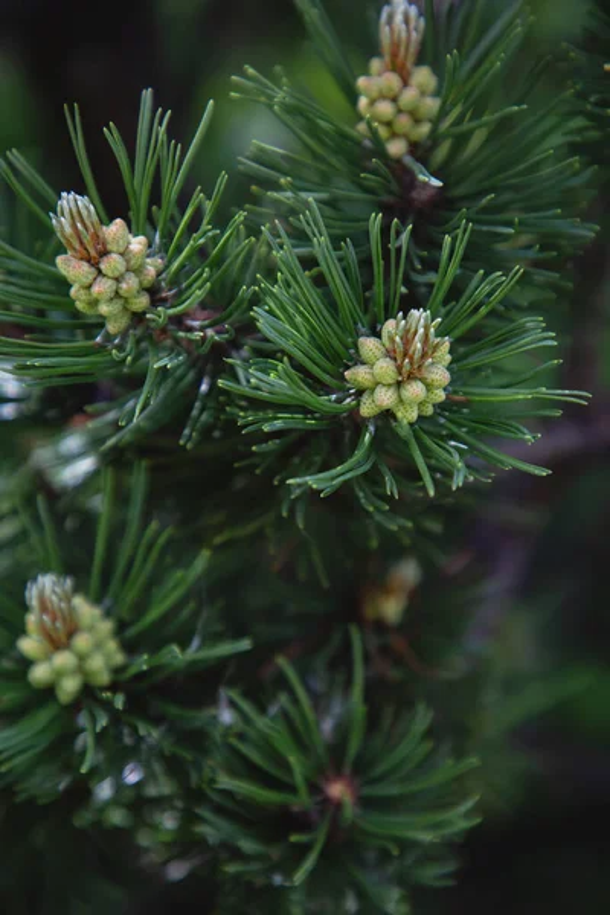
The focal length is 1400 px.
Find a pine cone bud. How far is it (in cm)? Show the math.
Location: (67, 639)
Edge pixels: (40, 575), (84, 685)
Size in the image = √((84 − 40)² + (685 − 575)²) = 118 px
Actual size ≈ 3.1 cm
Depth = focal length × actual size / size in the image = 1400 × 3.1 / 118 = 36.8 cm
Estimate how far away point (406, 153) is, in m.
0.364
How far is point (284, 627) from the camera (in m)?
0.427
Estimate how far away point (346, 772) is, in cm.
38.5
